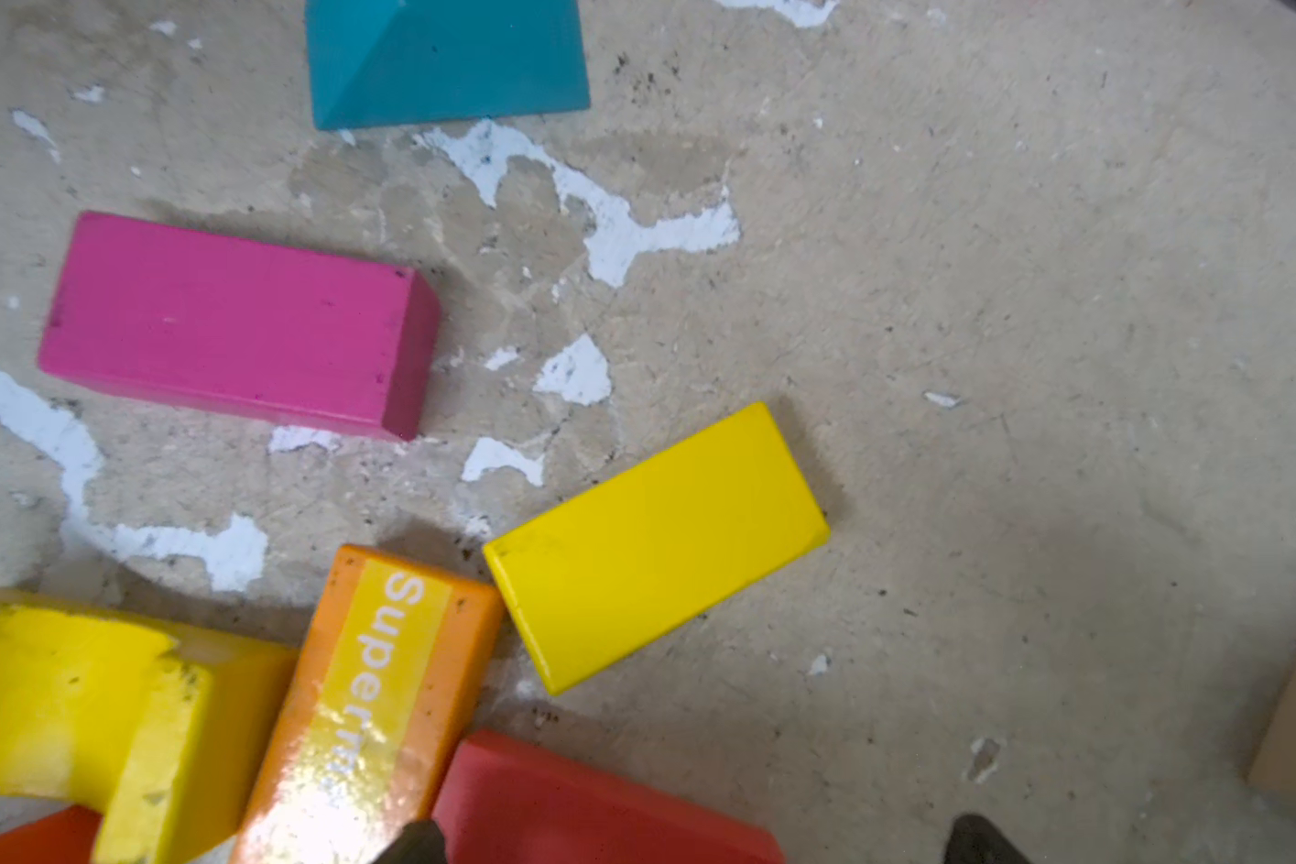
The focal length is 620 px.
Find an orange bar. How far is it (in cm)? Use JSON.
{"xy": [368, 719], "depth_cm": 10.5}
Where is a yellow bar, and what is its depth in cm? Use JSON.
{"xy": [659, 547], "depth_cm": 11.2}
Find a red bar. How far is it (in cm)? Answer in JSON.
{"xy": [606, 863], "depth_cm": 10.6}
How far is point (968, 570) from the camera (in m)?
0.131
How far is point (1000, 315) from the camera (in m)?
0.139
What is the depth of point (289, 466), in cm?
12.3
